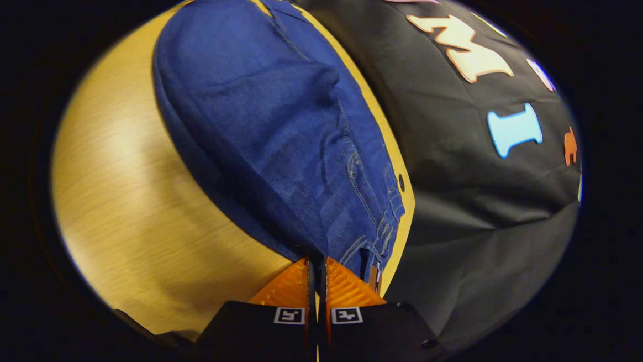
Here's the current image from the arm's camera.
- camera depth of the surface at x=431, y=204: 626 millimetres
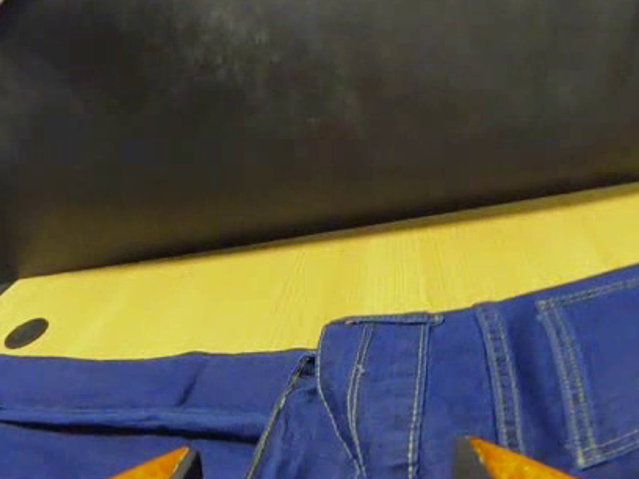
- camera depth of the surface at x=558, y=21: 342 millimetres
